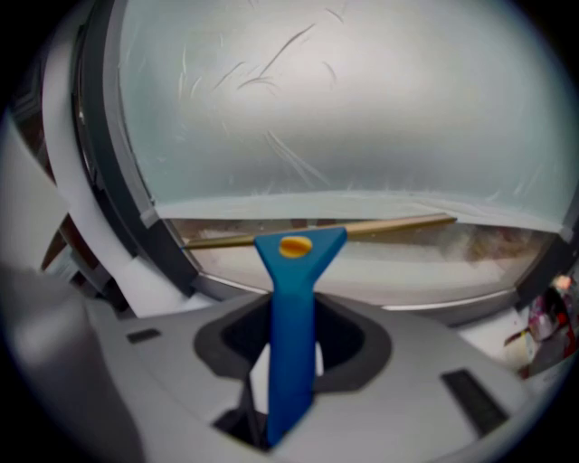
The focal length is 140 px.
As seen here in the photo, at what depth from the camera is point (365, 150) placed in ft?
0.467

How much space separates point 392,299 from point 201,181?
0.715m

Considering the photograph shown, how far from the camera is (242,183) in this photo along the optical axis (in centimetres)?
21.5

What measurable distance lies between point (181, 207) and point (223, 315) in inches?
14.39

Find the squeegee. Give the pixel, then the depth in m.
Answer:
(291, 299), 0.093 m

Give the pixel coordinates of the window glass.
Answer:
(362, 109)

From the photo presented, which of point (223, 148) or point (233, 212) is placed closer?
point (223, 148)

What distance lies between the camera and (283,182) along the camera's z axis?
197 millimetres

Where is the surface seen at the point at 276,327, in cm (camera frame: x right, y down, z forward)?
(-1.2, 7.4, 8.7)

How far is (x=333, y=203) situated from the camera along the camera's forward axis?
7.77 inches

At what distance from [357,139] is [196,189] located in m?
0.305

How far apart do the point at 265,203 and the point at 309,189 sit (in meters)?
0.080

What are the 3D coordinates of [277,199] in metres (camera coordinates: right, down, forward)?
(-0.024, -0.046, 0.218)

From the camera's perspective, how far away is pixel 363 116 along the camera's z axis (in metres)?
0.119

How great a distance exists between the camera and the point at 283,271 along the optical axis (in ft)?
0.335

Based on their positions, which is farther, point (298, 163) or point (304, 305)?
point (298, 163)

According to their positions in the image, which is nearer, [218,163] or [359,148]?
[359,148]

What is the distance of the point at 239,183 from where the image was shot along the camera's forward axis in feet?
0.711

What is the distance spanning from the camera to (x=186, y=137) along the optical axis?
18.2 cm
